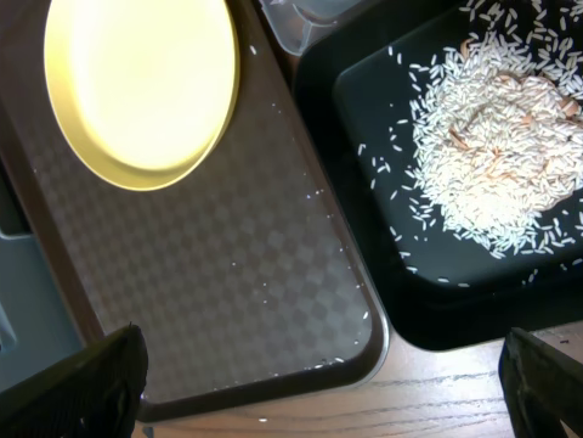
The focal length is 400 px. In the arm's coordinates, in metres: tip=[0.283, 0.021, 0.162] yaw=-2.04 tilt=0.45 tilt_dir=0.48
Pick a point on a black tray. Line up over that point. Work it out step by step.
Black tray: at (352, 79)
Going straight down, the gripper lands at: (419, 229)
Offset right in the picture ≈ -0.045 m
Offset up in the picture ≈ 0.094 m
Picture right, in the arm's axes = (cos(yaw), sin(yaw)) = (cos(-2.04), sin(-2.04)) = (-0.452, -0.892)
Picture up, in the arm's axes = (-sin(yaw), cos(yaw)) = (0.892, -0.452)
Move = offset right × picture right + offset up × picture up = -0.045 × (-0.452, -0.892) + 0.094 × (0.892, -0.452) = (0.104, -0.002) m
Goal = tip + move = (0.283, 0.021) + (0.104, -0.002) = (0.387, 0.019) m
Length of the move = √(0.104² + (-0.002)²) = 0.104 m
Already lined up (within 0.02 m)? 0.104 ≥ 0.02, so no
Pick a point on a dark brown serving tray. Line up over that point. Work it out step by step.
Dark brown serving tray: at (213, 260)
Going straight down, the gripper lands at: (419, 229)
Offset right in the picture ≈ -0.162 m
Offset up in the picture ≈ -0.039 m
Picture right, in the arm's axes = (cos(yaw), sin(yaw)) = (cos(-2.04), sin(-2.04)) = (-0.452, -0.892)
Picture up, in the arm's axes = (-sin(yaw), cos(yaw)) = (0.892, -0.452)
Move = offset right × picture right + offset up × picture up = -0.162 × (-0.452, -0.892) + (-0.039) × (0.892, -0.452) = (0.038, 0.162) m
Goal = tip + move = (0.283, 0.021) + (0.038, 0.162) = (0.321, 0.183) m
Length of the move = √(0.038² + 0.162²) = 0.166 m
Already lined up (within 0.02 m)? 0.166 ≥ 0.02, so no
